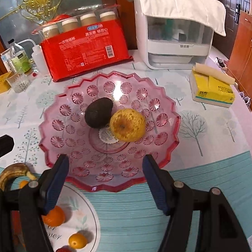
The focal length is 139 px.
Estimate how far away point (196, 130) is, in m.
0.28
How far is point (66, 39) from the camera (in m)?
0.37
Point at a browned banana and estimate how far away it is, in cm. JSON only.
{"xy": [10, 176], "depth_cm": 25.1}
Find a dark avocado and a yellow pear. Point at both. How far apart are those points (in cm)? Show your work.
Dark avocado: pixel (98, 112), depth ≈ 28.9 cm
Yellow pear: pixel (128, 124), depth ≈ 25.1 cm
Offset across the image ≈ 6.0 cm
Depth offset = 28.9 - 25.1 = 3.8 cm
Distance = √(offset across the image² + depth offset²) = √(6.0² + 3.8²) = 7.1 cm
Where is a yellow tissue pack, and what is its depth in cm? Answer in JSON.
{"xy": [211, 90], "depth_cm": 27.9}
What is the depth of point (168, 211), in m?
0.06
